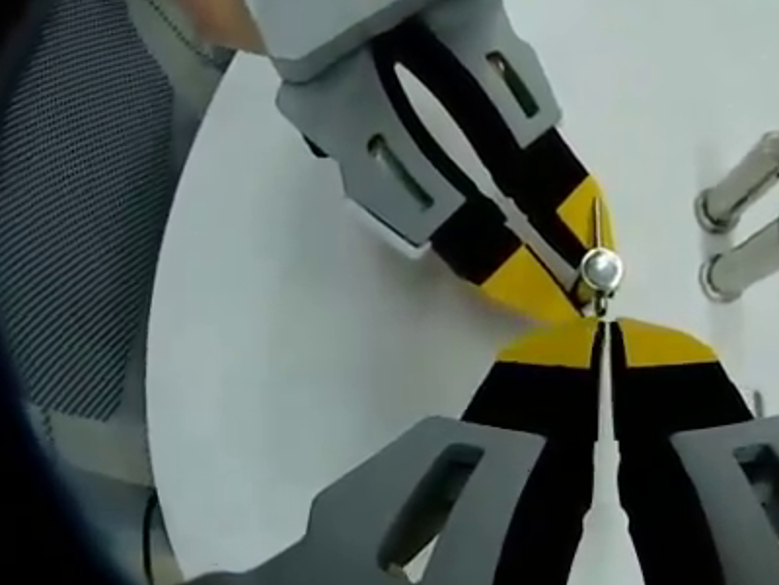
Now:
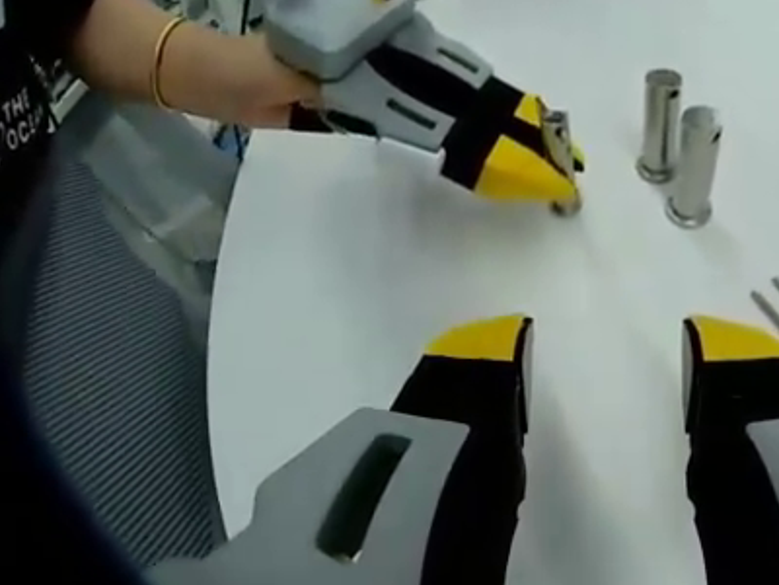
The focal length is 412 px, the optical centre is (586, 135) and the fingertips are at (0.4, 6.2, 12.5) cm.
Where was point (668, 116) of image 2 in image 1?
[763, 185]
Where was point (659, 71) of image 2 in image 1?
[778, 137]
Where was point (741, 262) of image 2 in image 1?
[742, 355]
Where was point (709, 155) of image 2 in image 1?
[777, 263]
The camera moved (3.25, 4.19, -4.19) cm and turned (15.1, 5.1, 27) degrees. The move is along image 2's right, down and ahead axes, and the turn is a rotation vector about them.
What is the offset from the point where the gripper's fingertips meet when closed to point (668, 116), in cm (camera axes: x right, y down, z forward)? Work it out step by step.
Same point in image 1: (763, 185)
Lens distortion: small
Corrected for the turn = (763, 185) rotated by (-15.1, -5.1, -27) degrees = (757, 213)
Disparity in y = 213 - 116 = 97 px
Pixels from centre = 213 - 135 = 78 px
Depth = (focal length × move down - pixels from centre × move ahead) / disparity = (412 × 4.19 - 78 × (-4.19)) / 97 = (1726.28 - (-326.82)) / 97 = 2053.1 / 97 = 21.2 cm
Right of the camera = (x - centre x) × depth / focal length = (668 - 586) × 21.2 / 412 = 4.2 cm
Down from the camera = (y - centre y) × depth / focal length = (116 - 135) × 21.2 / 412 = -1.0 cm
Offset = (right, down, depth) - fingertips = (4.2, -1.0, 21.2) - (0.4, 6.2, 12.5) = (3.8, -7.2, 8.7) cm
Is that point where the fingertips would close? no
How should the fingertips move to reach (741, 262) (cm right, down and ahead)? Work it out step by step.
Same point in image 1: (742, 355)
Lens distortion: too large to triangulate
Depth ≈ 18.9 cm
Right of the camera ≈ 7.7 cm
Down from the camera ≈ 6.3 cm
Offset = (right, down, depth) - fingertips = (7.7, 6.3, 18.9) - (0.4, 6.2, 12.5) = (7.3, 0.1, 6.4) cm
Is that point where the fingertips would close? no
